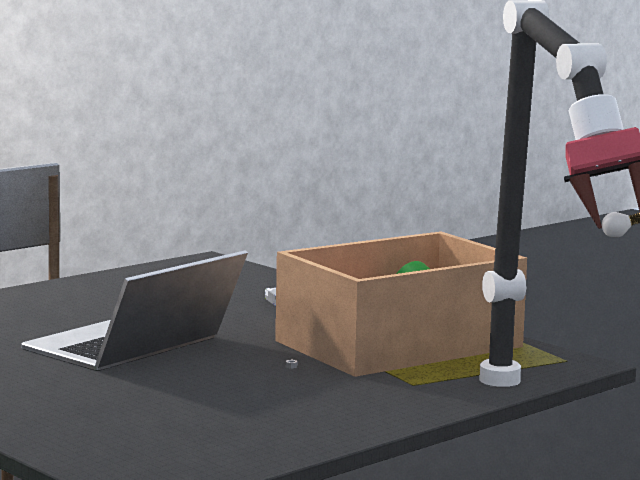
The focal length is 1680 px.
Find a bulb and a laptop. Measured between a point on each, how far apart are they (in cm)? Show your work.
Bulb: pixel (619, 223), depth ≈ 244.2 cm
Laptop: pixel (152, 316), depth ≈ 295.1 cm
Offset in the image plane ≈ 74.6 cm
Depth offset = 295.1 − 244.2 = 50.9 cm
Straight-line distance = √(offset in the image plane² + depth offset²) = √(74.6² + 50.9²) = 90.3 cm
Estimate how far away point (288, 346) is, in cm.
309.2
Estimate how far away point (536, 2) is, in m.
2.726
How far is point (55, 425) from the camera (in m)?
2.636
